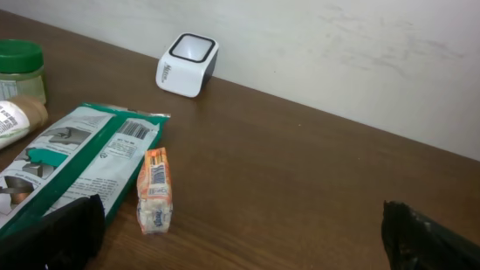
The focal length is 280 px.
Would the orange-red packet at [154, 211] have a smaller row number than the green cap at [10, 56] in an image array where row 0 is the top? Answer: No
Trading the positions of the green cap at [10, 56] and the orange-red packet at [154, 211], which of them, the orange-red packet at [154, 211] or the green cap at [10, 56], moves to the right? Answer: The green cap
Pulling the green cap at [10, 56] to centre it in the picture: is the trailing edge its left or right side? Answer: Left
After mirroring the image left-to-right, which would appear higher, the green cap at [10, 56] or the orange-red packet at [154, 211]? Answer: The green cap
